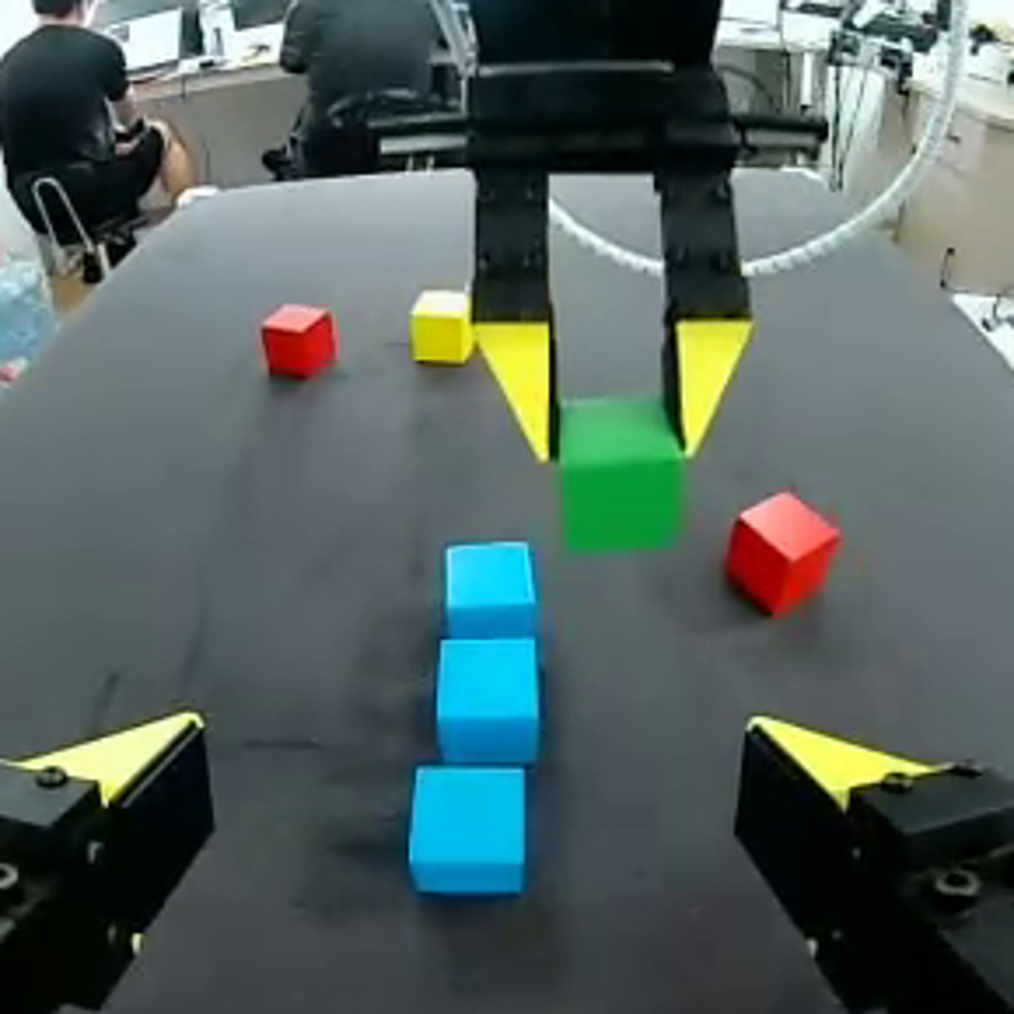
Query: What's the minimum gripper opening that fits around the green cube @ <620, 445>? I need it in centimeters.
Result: ~3.1 centimeters
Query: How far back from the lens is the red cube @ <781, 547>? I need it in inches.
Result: ~9.9 inches
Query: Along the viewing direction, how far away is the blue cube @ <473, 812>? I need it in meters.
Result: ~0.183 meters
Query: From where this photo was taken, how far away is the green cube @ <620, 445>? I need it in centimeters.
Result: ~18.3 centimeters
